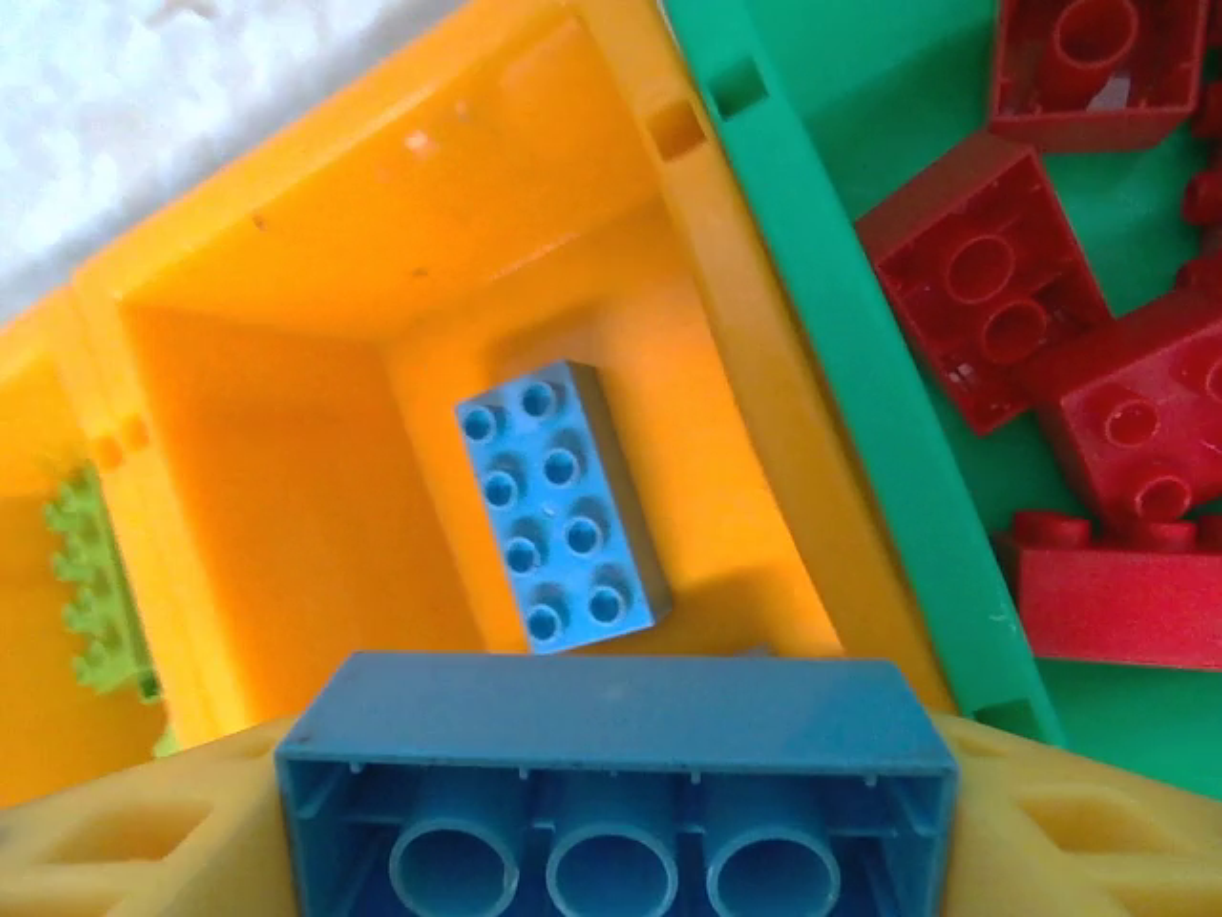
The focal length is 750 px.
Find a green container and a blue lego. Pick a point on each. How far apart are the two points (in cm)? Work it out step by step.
Green container: pixel (833, 100), depth ≈ 16.3 cm
Blue lego: pixel (455, 784), depth ≈ 7.2 cm
Offset across the image ≈ 12.8 cm
Depth offset = 16.3 - 7.2 = 9.1 cm
Distance = √(offset across the image² + depth offset²) = √(12.8² + 9.1²) = 15.7 cm
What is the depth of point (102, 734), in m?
0.224
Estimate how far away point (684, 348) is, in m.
0.181
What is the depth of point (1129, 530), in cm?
13.2
